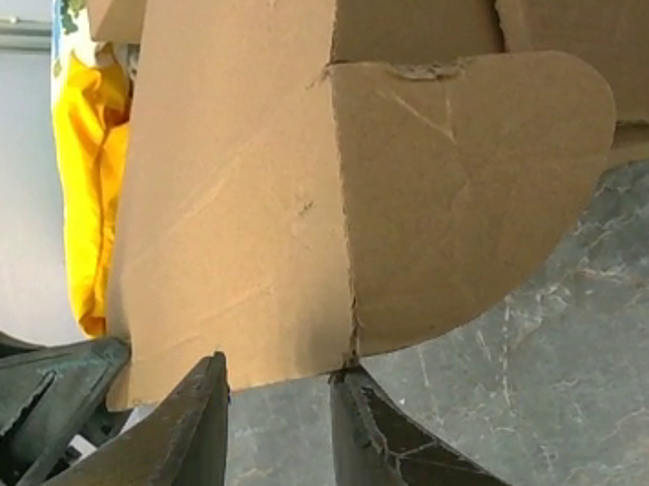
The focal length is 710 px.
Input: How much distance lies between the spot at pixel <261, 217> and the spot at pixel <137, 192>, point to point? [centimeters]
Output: Best guess: 18.0 cm.
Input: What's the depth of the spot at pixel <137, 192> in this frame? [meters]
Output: 0.341 m or so.
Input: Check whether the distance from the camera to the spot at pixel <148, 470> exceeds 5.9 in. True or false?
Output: false
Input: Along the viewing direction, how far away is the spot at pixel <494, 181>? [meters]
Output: It's 0.143 m away.
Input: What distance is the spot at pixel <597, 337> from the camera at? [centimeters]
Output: That's 23.0 cm.
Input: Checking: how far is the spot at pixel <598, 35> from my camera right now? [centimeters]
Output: 17.3 cm from the camera.
